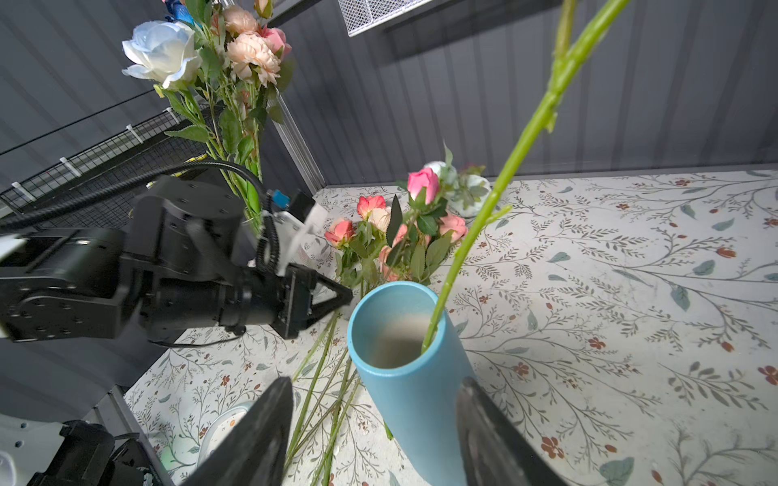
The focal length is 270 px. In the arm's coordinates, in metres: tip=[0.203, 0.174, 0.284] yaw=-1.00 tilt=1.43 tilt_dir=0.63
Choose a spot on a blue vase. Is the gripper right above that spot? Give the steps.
Blue vase: pixel (411, 390)
Spot straight below the gripper: below the image
Error right in the image ≈ -0.003 m
Error up in the image ≈ 0.035 m
Image right, in the arm's axes = (cos(yaw), sin(yaw)) = (cos(-1.00), sin(-1.00)) = (0.540, -0.841)
Image up, in the arm's axes = (-sin(yaw), cos(yaw)) = (0.841, 0.540)
Move = error right · image right + error up · image up = -0.003 · (0.540, -0.841) + 0.035 · (0.841, 0.540) = (0.028, 0.021) m
Target = tip + move = (0.203, 0.174) + (0.028, 0.021) = (0.231, 0.195) m
Length of the move = √(0.028² + 0.021²) = 0.035 m
Lined up (within 0.02 m)? 0.035 ≥ 0.02, so no
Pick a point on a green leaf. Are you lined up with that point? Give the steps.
Green leaf: pixel (195, 134)
Spot straight below the gripper: below the image
Error right in the image ≈ -0.225 m
Error up in the image ≈ 0.325 m
Image right, in the arm's axes = (cos(yaw), sin(yaw)) = (cos(-1.00), sin(-1.00)) = (0.540, -0.841)
Image up, in the arm's axes = (-sin(yaw), cos(yaw)) = (0.841, 0.540)
Move = error right · image right + error up · image up = -0.225 · (0.540, -0.841) + 0.325 · (0.841, 0.540) = (0.152, 0.365) m
Target = tip + move = (0.203, 0.174) + (0.152, 0.365) = (0.355, 0.539) m
Length of the move = √(0.152² + 0.365²) = 0.395 m
Lined up (within 0.02 m)? 0.395 ≥ 0.02, so no
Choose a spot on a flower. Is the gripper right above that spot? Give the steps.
Flower: pixel (160, 47)
Spot straight below the gripper: below the image
Error right in the image ≈ -0.182 m
Error up in the image ≈ 0.298 m
Image right, in the arm's axes = (cos(yaw), sin(yaw)) = (cos(-1.00), sin(-1.00)) = (0.540, -0.841)
Image up, in the arm's axes = (-sin(yaw), cos(yaw)) = (0.841, 0.540)
Move = error right · image right + error up · image up = -0.182 · (0.540, -0.841) + 0.298 · (0.841, 0.540) = (0.152, 0.314) m
Target = tip + move = (0.203, 0.174) + (0.152, 0.314) = (0.355, 0.488) m
Length of the move = √(0.152² + 0.314²) = 0.349 m
Lined up (within 0.02 m)? 0.349 ≥ 0.02, so no
